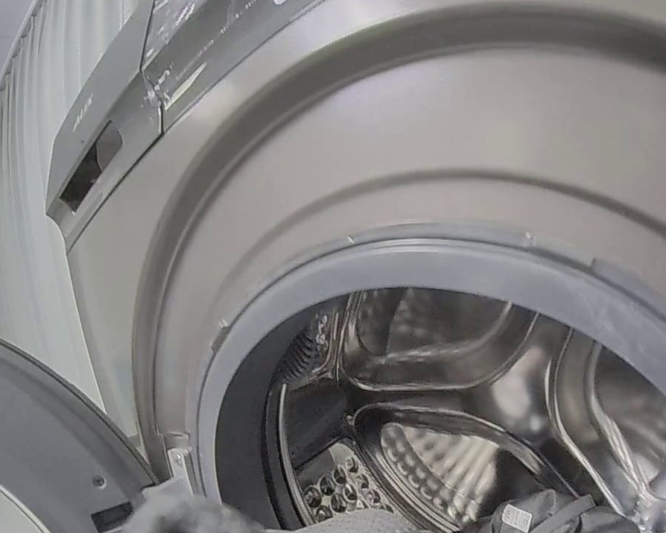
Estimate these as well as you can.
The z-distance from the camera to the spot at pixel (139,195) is 23 cm.
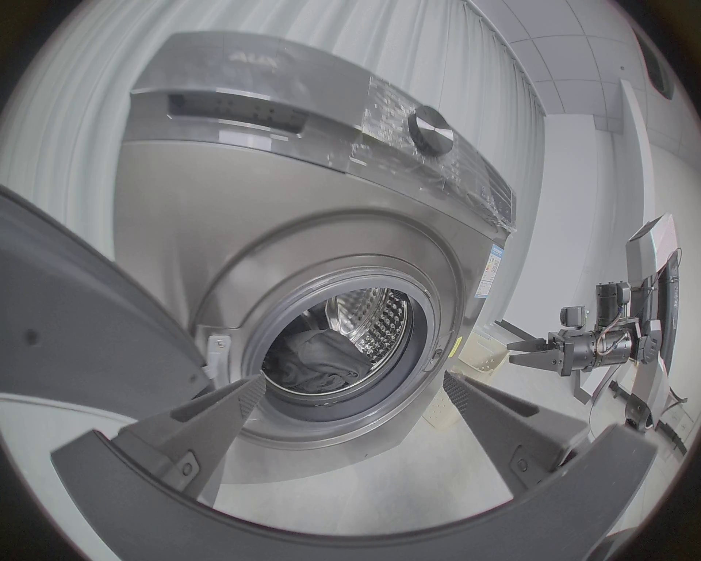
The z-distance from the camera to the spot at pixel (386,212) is 19 cm.
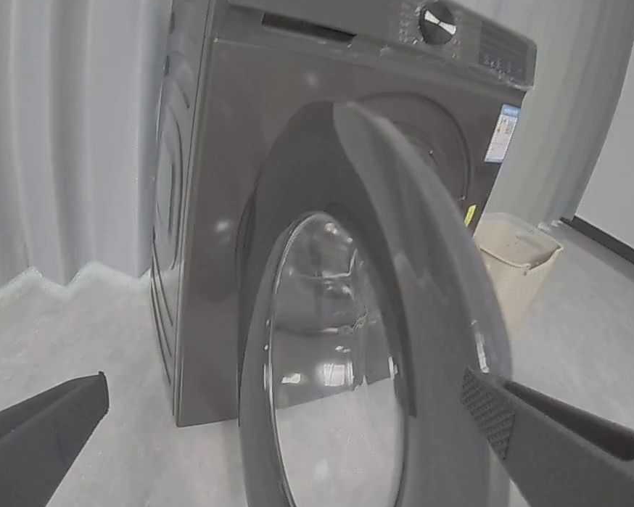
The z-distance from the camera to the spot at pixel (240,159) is 44 cm.
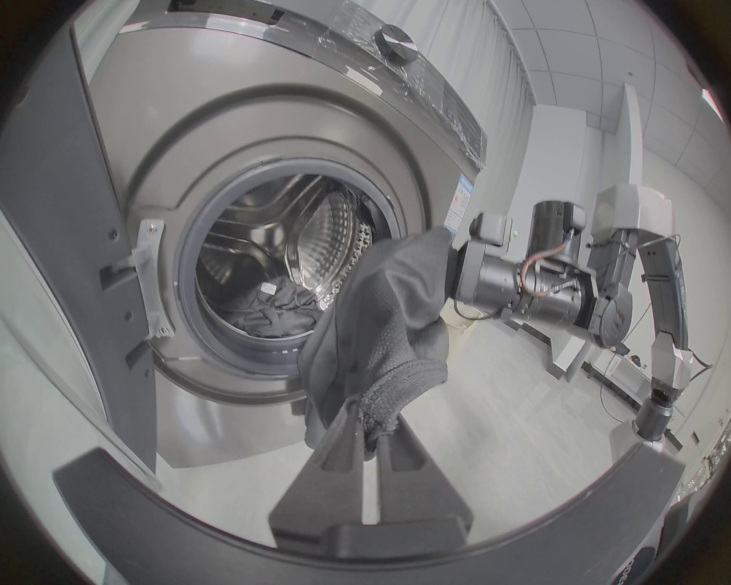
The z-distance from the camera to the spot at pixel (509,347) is 148 cm.
